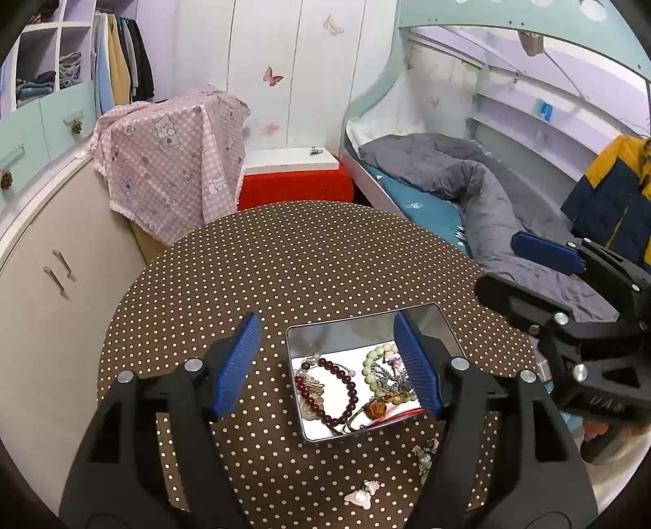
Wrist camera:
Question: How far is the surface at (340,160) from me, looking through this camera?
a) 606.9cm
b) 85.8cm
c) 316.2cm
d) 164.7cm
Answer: d

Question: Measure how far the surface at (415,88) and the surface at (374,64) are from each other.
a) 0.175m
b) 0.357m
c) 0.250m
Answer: b

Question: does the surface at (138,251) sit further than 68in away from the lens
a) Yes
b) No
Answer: b

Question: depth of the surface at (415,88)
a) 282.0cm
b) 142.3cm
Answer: b

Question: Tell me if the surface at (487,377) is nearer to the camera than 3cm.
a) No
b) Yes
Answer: a

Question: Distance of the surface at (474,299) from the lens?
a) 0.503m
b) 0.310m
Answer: b

